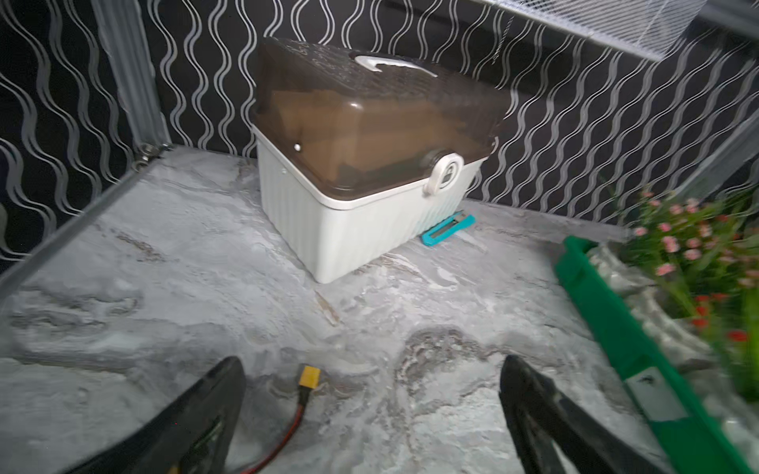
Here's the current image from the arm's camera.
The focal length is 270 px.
With a tolerance of 0.03m, is the gripper pointed at the storage box at [372, 130]? (yes/no)
=> No.
I need the approach-axis distance from the fingertips to the storage box at [372, 130]. Report lengths in m. Just the number.
=> 0.175
